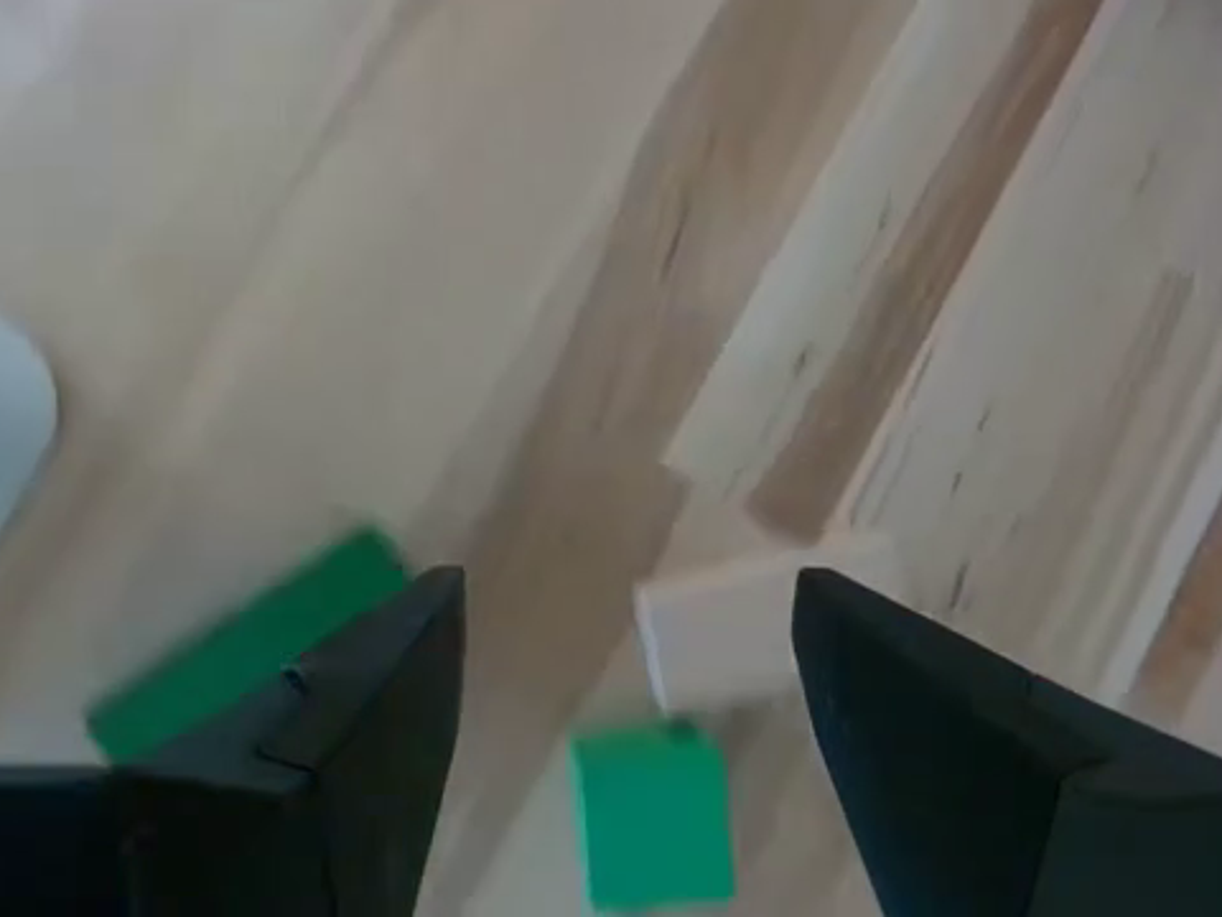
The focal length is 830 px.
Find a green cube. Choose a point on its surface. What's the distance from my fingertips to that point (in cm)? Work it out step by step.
Where the fingertips would meet: pixel (647, 610), depth: about 11.0 cm
Green cube: pixel (653, 780), depth: about 18.9 cm
Ahead = object depth - fingertip depth = 18.9 - 11.0 = 7.9 cm
Right of the fingertips: about 0.9 cm
Down from the fingertips: about 5.3 cm
Total distance = sqrt(ahead^2 + right^2 + down^2) = sqrt(7.9^2 + 0.9^2 + 5.3^2) = 9.6 cm
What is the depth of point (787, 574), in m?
0.204
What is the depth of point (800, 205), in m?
0.211
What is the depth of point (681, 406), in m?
0.205
